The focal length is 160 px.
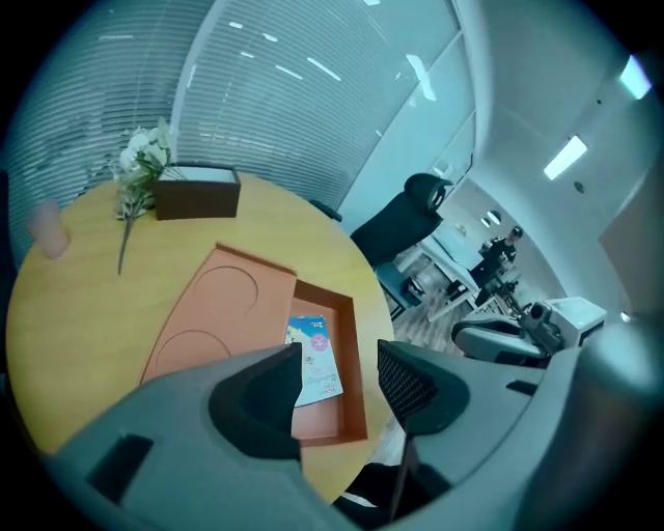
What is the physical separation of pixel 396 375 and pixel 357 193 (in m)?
1.32

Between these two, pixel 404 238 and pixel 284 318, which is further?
pixel 404 238

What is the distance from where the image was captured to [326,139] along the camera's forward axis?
0.72 metres

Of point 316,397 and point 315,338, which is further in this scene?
point 315,338

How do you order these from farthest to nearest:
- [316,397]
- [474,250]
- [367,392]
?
[474,250]
[367,392]
[316,397]

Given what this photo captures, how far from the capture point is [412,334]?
1538 mm

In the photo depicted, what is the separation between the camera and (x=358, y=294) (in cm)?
41.5

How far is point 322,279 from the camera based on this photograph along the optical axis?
1.260 feet

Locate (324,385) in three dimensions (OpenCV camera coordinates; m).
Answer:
(-0.017, 0.175, 0.199)

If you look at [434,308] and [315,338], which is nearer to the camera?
[315,338]

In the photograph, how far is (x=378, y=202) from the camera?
4.901 ft

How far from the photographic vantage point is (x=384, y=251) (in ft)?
2.04

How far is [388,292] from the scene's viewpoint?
1.12m

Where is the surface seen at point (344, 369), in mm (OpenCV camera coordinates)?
(15, 171, 232)

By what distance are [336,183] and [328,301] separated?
97.2 centimetres

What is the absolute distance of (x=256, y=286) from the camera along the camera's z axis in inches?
8.06

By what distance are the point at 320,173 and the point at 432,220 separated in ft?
2.36

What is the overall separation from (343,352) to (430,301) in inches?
99.19

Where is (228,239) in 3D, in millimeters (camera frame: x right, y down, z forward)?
(-245, -63, 316)

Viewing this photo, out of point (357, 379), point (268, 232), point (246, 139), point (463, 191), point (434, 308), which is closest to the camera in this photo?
point (357, 379)

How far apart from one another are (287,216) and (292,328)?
0.39 m

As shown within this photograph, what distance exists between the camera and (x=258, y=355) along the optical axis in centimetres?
7.1

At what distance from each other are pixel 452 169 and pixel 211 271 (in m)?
3.11
